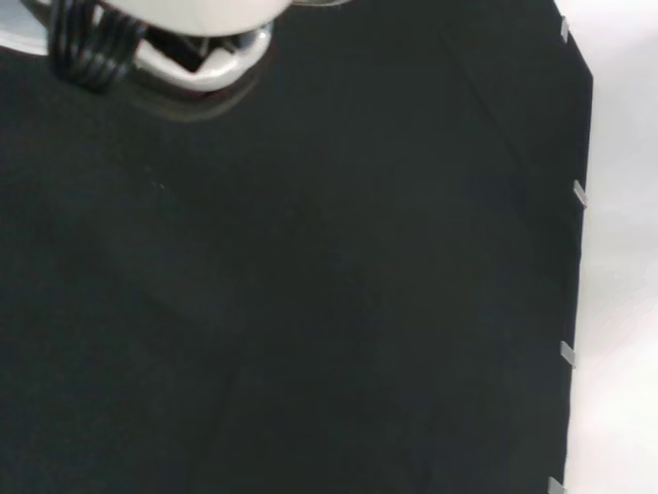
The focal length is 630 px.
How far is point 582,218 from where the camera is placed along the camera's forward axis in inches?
34.84

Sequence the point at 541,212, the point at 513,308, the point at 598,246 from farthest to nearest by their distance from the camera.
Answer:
the point at 598,246
the point at 541,212
the point at 513,308

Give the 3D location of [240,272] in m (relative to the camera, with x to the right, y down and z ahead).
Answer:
(-0.059, 0.016, 0.402)

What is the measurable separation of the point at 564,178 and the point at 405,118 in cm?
37.8

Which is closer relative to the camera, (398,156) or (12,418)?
(12,418)

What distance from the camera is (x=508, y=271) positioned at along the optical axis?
69.2cm

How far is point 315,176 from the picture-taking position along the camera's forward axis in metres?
0.47

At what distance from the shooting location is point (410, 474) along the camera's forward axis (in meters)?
0.50

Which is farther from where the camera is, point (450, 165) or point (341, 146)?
point (450, 165)

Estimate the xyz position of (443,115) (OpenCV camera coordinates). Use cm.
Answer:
(11.3, -13.3, 63.5)

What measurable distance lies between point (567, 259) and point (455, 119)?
288 mm

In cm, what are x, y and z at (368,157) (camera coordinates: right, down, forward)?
(3.1, -7.6, 52.7)

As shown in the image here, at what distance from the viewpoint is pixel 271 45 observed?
45.8cm

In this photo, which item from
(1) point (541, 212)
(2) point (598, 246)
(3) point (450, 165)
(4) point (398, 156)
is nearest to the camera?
(4) point (398, 156)

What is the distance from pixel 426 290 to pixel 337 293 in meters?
0.12

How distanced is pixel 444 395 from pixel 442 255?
0.13 metres

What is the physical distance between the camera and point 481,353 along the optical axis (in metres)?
0.62

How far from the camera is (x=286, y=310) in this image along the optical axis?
0.43 meters

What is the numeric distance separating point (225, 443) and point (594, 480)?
510 millimetres

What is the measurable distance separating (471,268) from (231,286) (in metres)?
0.31

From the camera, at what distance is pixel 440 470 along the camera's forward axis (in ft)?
1.76

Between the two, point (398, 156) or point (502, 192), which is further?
point (502, 192)

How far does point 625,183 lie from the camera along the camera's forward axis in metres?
0.87
